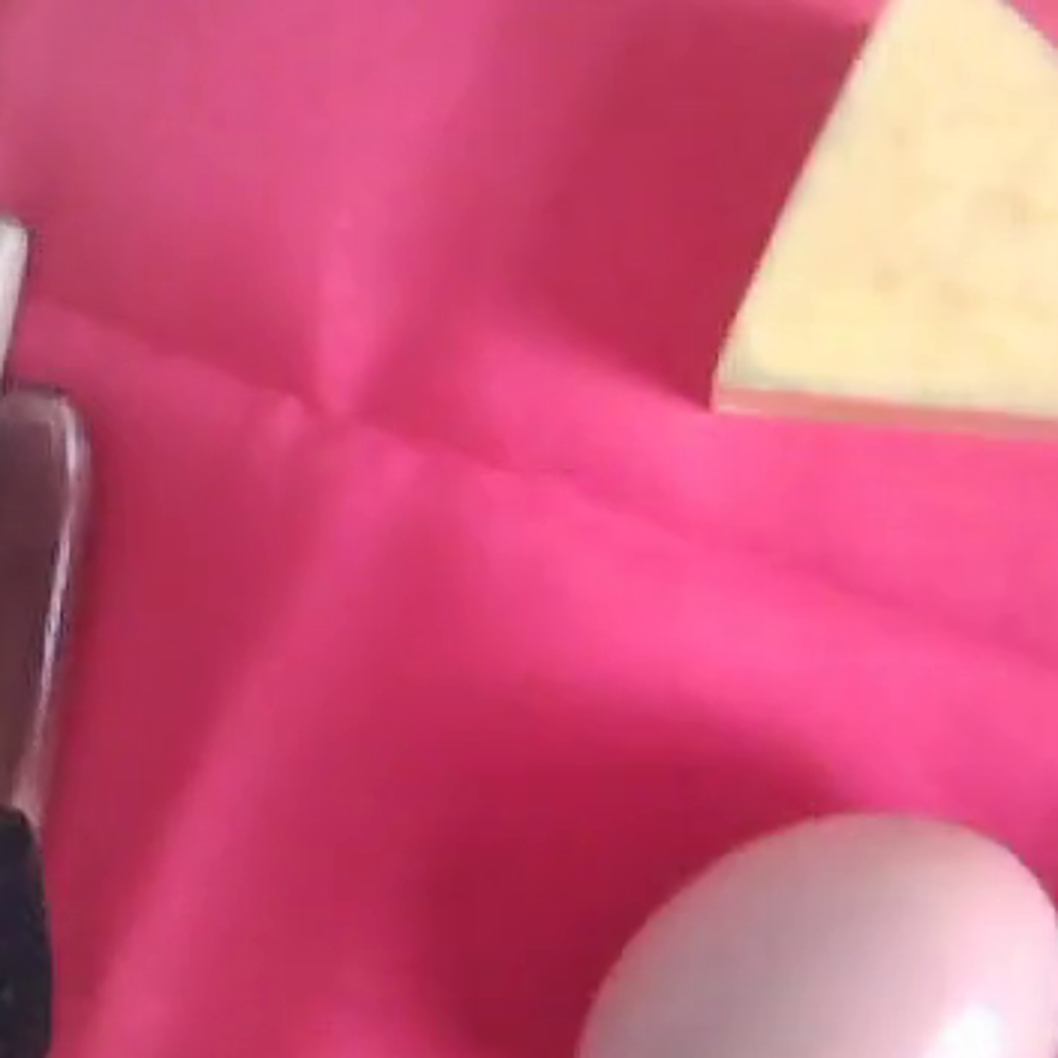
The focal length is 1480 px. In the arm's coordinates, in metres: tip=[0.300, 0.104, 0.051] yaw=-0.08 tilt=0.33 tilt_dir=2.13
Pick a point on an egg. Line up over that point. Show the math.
Egg: at (825, 1032)
Spot straight below the gripper: (674, 736)
Offset right in the image ≈ 0.020 m
Offset up in the image ≈ -0.018 m
Image right, in the arm's axes = (cos(yaw), sin(yaw)) = (cos(-0.08), sin(-0.08)) = (0.997, -0.080)
Image up, in the arm's axes = (-sin(yaw), cos(yaw)) = (0.080, 0.997)
Move = offset right × image right + offset up × image up = 0.020 × (0.997, -0.080) + (-0.018) × (0.080, 0.997) = (0.018, -0.020) m
Target = tip + move = (0.300, 0.104) + (0.018, -0.020) = (0.318, 0.084) m
Distance to move = √(0.018² + (-0.020)²) = 0.027 m
Lined up before moving (within 0.02 m)? 0.027 ≥ 0.02, so no
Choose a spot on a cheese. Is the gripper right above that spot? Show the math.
Cheese: at (1056, 250)
Spot straight below the gripper: (674, 736)
Offset right in the image ≈ 0.039 m
Offset up in the image ≈ 0.056 m
Image right, in the arm's axes = (cos(yaw), sin(yaw)) = (cos(-0.08), sin(-0.08)) = (0.997, -0.080)
Image up, in the arm's axes = (-sin(yaw), cos(yaw)) = (0.080, 0.997)
Move = offset right × image right + offset up × image up = 0.039 × (0.997, -0.080) + 0.056 × (0.080, 0.997) = (0.043, 0.053) m
Target = tip + move = (0.300, 0.104) + (0.043, 0.053) = (0.343, 0.157) m
Distance to move = √(0.043² + 0.053²) = 0.068 m
Lined up (within 0.02 m)? 0.068 ≥ 0.02, so no
